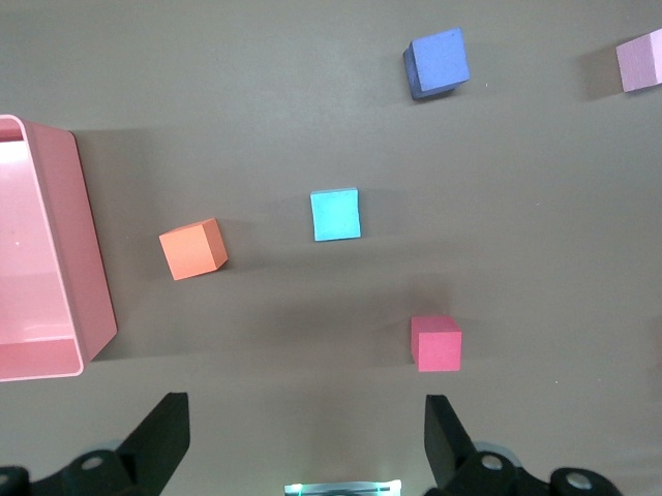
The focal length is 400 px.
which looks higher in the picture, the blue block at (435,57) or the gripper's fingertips the blue block at (435,57)
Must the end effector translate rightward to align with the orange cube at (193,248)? no
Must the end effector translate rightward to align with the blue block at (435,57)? yes
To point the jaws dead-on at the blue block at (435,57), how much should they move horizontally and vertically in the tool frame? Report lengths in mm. right by 128 and up by 263
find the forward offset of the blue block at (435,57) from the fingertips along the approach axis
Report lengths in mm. 325
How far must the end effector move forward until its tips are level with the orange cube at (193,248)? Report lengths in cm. 35.5
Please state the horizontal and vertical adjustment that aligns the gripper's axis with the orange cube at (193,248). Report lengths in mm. left by 171 and up by 36
